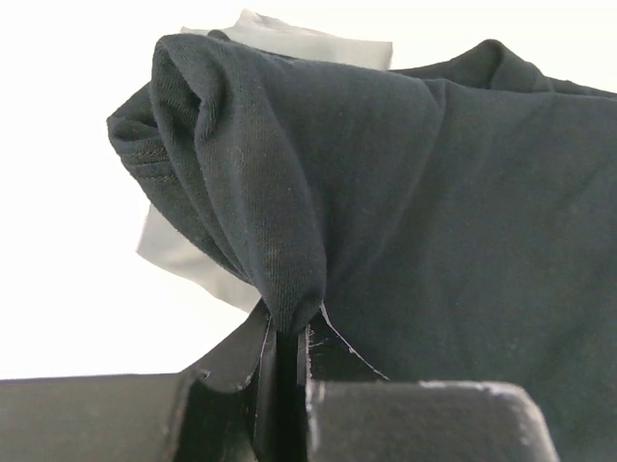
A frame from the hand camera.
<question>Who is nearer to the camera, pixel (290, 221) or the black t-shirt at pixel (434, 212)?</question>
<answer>Pixel (290, 221).</answer>
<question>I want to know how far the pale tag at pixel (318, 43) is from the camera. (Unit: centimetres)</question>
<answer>26.5 cm.</answer>
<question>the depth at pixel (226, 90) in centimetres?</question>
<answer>10.3 cm.</answer>
